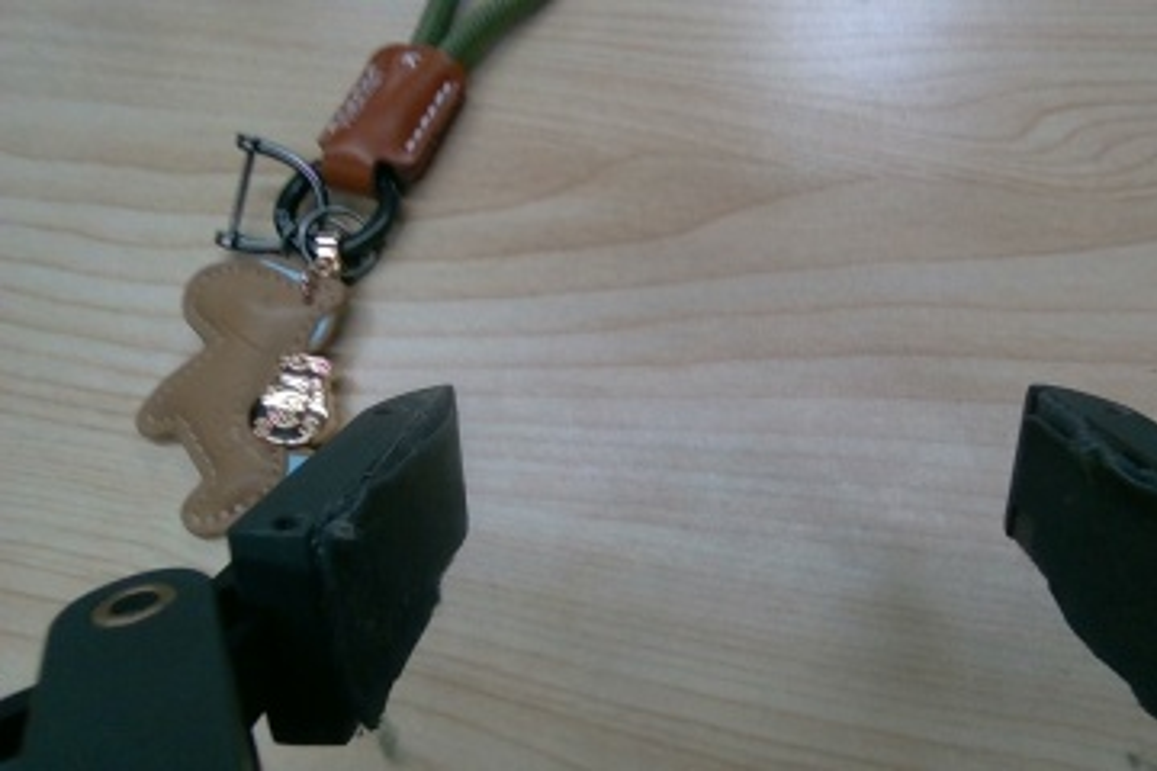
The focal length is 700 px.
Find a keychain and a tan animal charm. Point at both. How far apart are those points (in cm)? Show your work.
Keychain: pixel (239, 406), depth ≈ 13.6 cm
Tan animal charm: pixel (261, 313), depth ≈ 14.2 cm
Offset in the image plane ≈ 1.9 cm
Depth offset = 14.2 − 13.6 = 0.6 cm
Total distance = √(offset in the image plane² + depth offset²) = √(1.9² + 0.6²) = 2.0 cm
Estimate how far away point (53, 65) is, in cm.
18.5
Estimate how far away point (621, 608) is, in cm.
12.3
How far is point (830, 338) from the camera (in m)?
0.142
